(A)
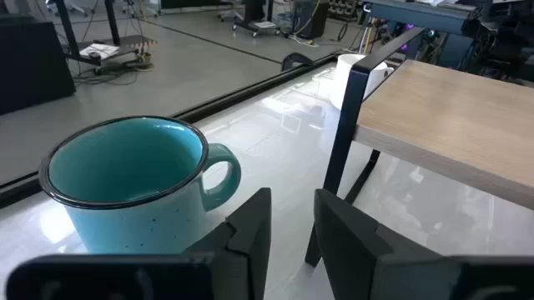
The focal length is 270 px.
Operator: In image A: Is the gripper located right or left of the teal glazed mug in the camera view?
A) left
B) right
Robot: B
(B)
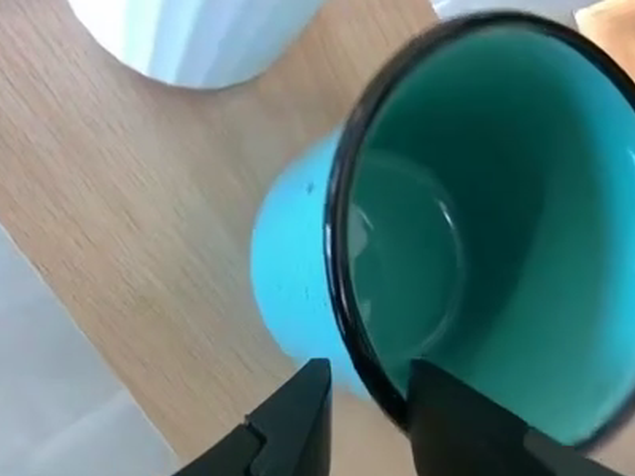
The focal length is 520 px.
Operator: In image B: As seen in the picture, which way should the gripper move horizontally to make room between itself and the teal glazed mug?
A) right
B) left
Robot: B
